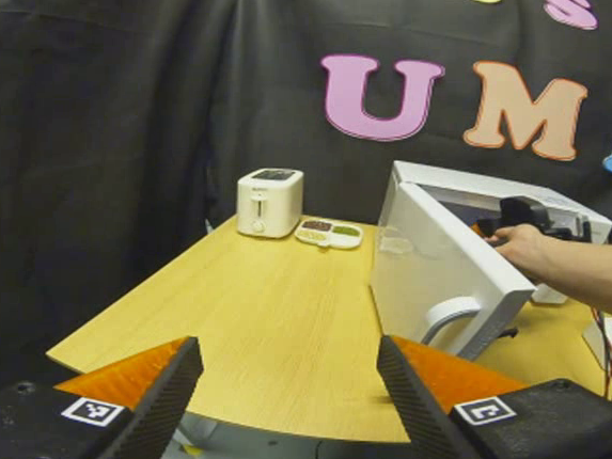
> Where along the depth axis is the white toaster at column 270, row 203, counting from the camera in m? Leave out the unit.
0.715
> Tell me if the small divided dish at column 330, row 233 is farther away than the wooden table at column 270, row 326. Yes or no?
yes
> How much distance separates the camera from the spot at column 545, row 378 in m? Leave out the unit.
0.362
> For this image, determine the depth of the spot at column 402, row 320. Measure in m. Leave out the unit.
0.399
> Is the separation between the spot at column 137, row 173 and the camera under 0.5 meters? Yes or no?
no
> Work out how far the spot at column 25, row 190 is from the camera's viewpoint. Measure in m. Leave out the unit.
0.418
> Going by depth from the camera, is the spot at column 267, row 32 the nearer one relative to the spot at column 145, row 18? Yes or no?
no
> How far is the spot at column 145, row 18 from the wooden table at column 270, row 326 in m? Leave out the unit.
0.697
